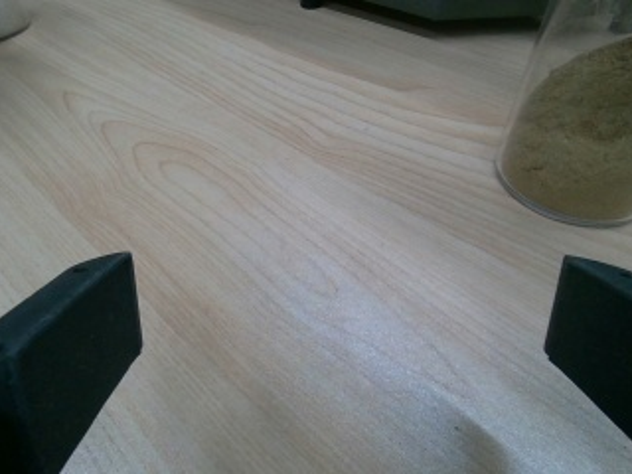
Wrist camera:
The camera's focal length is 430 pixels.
The camera is separated from the powder jar at 611,119 by 17 cm.
Checking the spot at 79,326 against the spot at 589,151, the one with less depth is the spot at 79,326.
The estimated depth of the spot at 394,315 from the camera is 17 cm.
From the camera's viewpoint, the farther of the spot at 467,259 and the spot at 429,362 is the spot at 467,259.
